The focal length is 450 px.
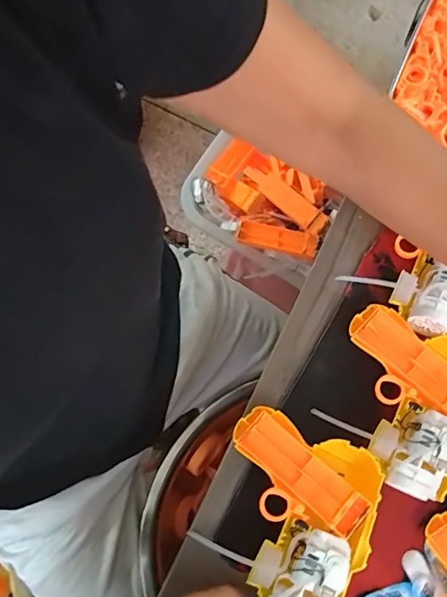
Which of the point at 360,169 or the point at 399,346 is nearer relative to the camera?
the point at 360,169

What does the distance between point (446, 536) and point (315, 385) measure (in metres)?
0.161

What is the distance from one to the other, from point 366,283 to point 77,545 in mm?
398

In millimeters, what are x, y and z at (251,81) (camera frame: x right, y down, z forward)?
(19, -114, 257)

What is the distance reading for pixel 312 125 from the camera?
282 mm

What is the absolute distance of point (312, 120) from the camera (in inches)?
11.01

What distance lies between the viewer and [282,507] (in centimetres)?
32.4

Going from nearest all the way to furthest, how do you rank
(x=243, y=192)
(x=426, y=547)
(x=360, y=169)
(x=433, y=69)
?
(x=360, y=169) < (x=426, y=547) < (x=433, y=69) < (x=243, y=192)

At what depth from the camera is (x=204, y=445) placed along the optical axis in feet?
1.790

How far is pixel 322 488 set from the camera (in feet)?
1.068

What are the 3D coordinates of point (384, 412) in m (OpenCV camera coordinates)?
(0.137, 0.096, 0.349)

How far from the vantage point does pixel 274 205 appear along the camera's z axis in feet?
2.126

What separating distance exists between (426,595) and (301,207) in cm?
47.7

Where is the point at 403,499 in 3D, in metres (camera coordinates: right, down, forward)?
(0.153, 0.168, 0.341)

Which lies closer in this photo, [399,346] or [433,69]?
[399,346]

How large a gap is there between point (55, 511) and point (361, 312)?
1.167 feet

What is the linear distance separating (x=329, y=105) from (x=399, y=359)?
20.9cm

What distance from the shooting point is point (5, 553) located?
18.86 inches

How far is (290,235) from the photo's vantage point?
61.8cm

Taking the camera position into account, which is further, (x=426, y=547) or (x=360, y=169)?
(x=426, y=547)

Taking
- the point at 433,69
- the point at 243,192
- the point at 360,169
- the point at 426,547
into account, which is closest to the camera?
the point at 360,169

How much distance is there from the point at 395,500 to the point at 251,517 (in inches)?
4.74

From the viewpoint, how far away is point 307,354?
0.388 metres
